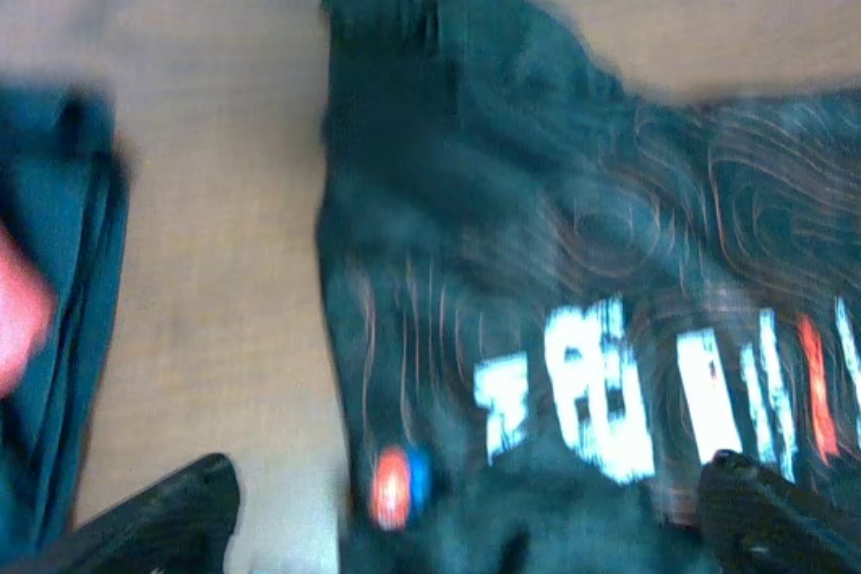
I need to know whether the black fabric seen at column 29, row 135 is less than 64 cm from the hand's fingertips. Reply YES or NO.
YES.
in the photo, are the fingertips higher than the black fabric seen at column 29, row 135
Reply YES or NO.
NO.
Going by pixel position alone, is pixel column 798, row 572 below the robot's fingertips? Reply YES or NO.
YES.
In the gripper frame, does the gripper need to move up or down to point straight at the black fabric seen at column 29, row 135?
Up.
